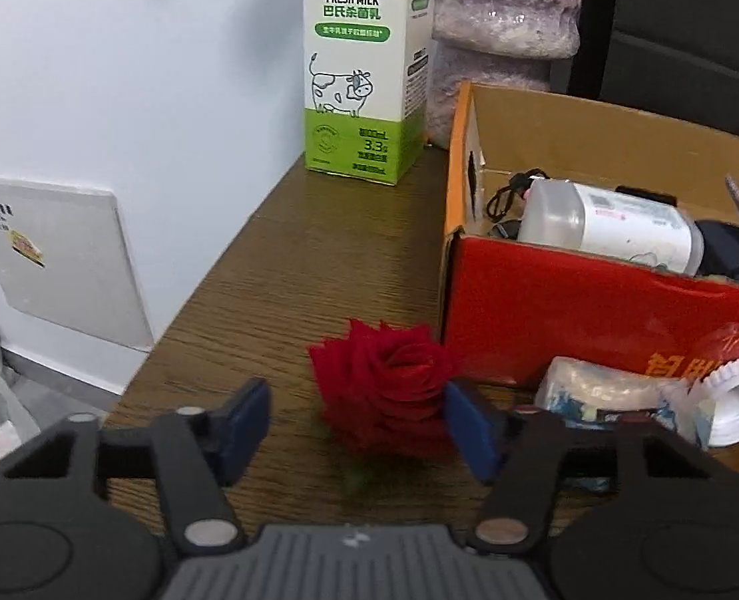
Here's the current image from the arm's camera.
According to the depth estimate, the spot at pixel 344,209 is 32 cm from the camera.
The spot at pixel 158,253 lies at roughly 70 cm from the camera.
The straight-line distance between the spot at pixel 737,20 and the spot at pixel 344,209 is 35 cm.
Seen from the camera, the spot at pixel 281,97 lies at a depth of 51 cm.
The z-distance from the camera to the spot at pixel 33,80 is 55 cm.
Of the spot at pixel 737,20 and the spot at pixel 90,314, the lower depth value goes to the spot at pixel 737,20.
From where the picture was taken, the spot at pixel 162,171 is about 61 cm away.
